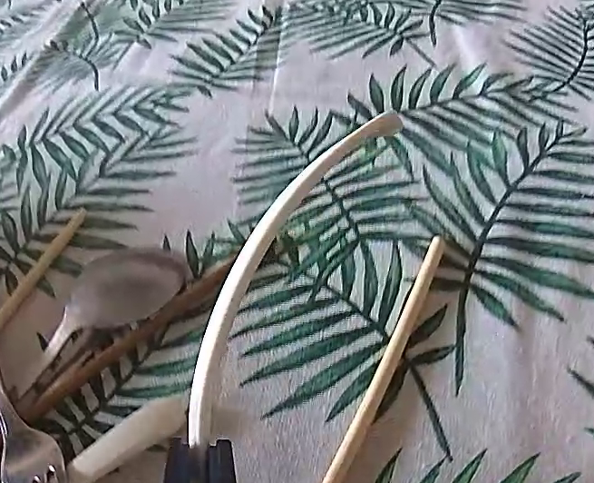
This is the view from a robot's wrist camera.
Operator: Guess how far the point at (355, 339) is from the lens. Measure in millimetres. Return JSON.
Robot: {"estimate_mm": 190}
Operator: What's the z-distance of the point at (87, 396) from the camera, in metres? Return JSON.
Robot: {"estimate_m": 0.190}
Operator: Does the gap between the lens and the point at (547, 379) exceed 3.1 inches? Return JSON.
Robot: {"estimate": true}
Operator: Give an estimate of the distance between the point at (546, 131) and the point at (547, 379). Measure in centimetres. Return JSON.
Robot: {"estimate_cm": 12.7}
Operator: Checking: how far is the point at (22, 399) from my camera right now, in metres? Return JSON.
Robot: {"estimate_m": 0.191}
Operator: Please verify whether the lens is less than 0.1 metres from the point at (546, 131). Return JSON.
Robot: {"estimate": false}
